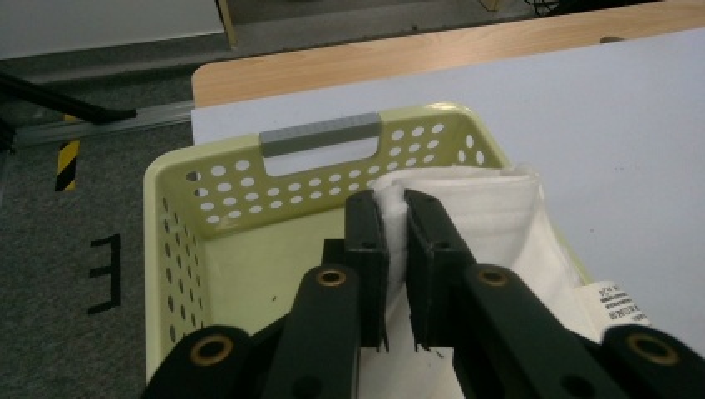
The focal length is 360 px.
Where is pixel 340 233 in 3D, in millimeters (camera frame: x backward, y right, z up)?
(-278, -10, -26)

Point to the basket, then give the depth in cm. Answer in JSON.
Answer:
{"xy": [216, 190], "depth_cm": 23.5}

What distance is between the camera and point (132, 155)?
106.5 centimetres

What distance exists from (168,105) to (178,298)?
1.14 metres

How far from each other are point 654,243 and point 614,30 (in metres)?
0.36

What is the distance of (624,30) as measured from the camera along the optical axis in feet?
1.66

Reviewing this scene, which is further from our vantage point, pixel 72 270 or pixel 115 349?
pixel 72 270

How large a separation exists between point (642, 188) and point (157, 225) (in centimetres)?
39.1

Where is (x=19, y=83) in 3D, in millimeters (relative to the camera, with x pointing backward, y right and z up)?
(-922, -858, 298)

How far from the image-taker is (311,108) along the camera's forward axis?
0.35 meters

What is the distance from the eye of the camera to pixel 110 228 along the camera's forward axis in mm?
935

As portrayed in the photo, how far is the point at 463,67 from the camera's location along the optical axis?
0.40 meters

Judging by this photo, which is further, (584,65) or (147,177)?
(584,65)

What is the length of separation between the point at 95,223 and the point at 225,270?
899mm

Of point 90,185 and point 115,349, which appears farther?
point 90,185

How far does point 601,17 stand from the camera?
52.2 centimetres

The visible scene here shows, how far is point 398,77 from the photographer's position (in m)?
0.39

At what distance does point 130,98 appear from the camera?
3.851ft

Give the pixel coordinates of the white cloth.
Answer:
(473, 218)
